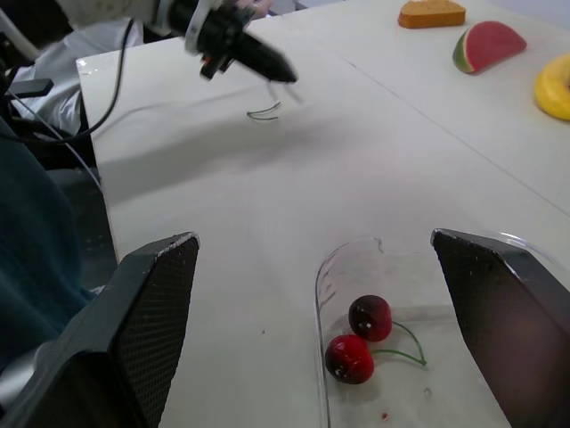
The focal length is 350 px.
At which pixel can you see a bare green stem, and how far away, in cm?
(259, 112), 45.9 cm

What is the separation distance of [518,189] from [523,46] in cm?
32.9

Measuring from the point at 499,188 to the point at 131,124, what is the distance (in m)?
0.437

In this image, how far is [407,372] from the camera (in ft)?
0.772

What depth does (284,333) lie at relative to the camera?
258 mm

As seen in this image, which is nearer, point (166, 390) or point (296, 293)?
point (166, 390)

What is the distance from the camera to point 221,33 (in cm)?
33.0

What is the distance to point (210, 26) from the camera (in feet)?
1.068

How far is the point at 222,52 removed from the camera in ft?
1.129

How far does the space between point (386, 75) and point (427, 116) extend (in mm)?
116

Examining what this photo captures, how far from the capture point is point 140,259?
0.074 m

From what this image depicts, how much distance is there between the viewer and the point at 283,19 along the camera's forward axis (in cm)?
68.9

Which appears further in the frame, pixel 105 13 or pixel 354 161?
pixel 354 161

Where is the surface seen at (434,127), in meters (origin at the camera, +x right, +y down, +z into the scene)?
(0.182, -0.109, 0.424)

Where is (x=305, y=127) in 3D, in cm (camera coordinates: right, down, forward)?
(2.6, -11.0, 43.4)

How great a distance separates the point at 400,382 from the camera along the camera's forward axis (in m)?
0.232

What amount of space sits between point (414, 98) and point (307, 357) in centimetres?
37.5

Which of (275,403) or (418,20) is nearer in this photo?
(275,403)
